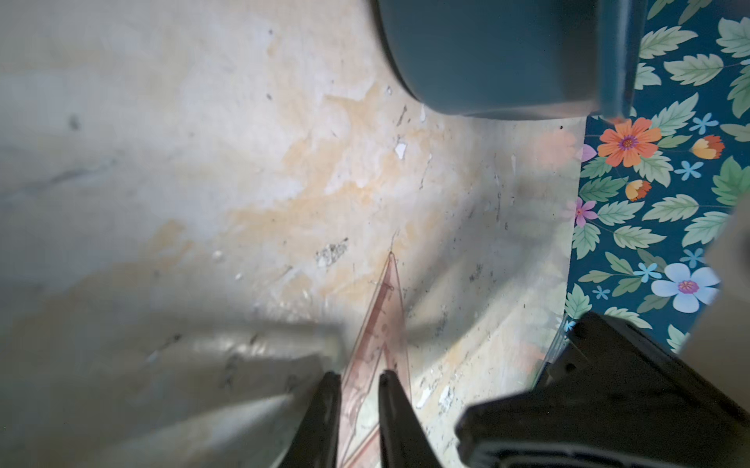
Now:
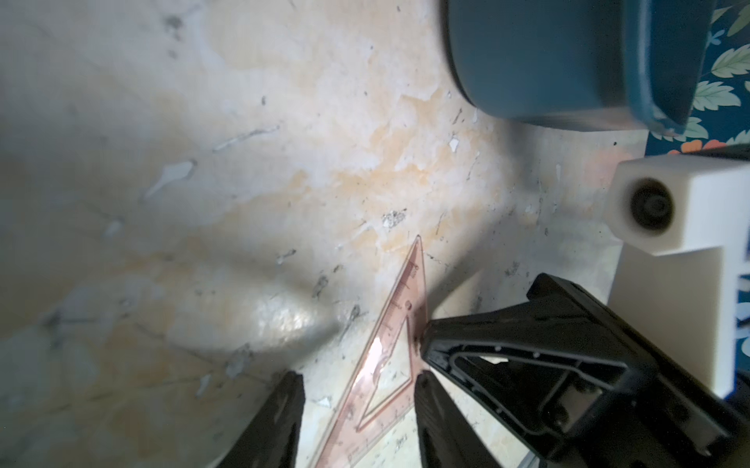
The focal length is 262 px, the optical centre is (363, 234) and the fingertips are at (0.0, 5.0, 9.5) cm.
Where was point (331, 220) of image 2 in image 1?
[237, 278]
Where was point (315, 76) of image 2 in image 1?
[177, 77]
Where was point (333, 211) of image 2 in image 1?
[238, 266]
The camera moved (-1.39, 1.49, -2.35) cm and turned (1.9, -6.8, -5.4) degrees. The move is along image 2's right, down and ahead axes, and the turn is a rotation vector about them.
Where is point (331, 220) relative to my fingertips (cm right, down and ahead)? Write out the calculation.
Same point in image 1: (237, 278)
Lens distortion: small
Without the rotation = (237, 278) rotated by (-1.9, 6.8, 5.4) degrees = (269, 274)
Shift in x = 269 - 331 = -62 px
Pixels from centre = 269 - 363 = -94 px
Depth = (focal length · move right - pixels from centre · move ahead) / shift = (262 · (-1.39) - (-94) · (-2.35)) / (-62) = (-364.18 - 220.9) / (-62) = -585.08 / (-62) = 9.4 cm
Right of the camera = (x - centre x) · depth / focal length = (331 - 363) · 9.4 / 262 = -1.1 cm
Down from the camera = (y - centre y) · depth / focal length = (220 - 234) · 9.4 / 262 = -0.5 cm
From the fingertips = (right, down, depth) - fingertips = (-1.1, -0.5, 9.4) - (0.0, 5.0, 9.5) = (-1.1, -5.5, -0.1) cm
Would the fingertips close on that exact spot? no
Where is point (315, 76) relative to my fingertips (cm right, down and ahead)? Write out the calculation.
Same point in image 1: (177, 77)
Lens distortion: small
Without the rotation = (177, 77) rotated by (-1.9, 6.8, 5.4) degrees = (237, 85)
Shift in x = 237 - 315 = -78 px
Pixels from centre = 237 - 363 = -126 px
Depth = (focal length · move right - pixels from centre · move ahead) / shift = (262 · (-1.39) - (-126) · (-2.35)) / (-78) = (-364.18 - 296.1) / (-78) = -660.28 / (-78) = 8.5 cm
Right of the camera ≈ -1.5 cm
Down from the camera ≈ -4.8 cm
From the fingertips = (right, down, depth) - fingertips = (-1.5, -4.8, 8.5) - (0.0, 5.0, 9.5) = (-1.5, -9.8, -1.0) cm
Would the fingertips close on that exact spot? no
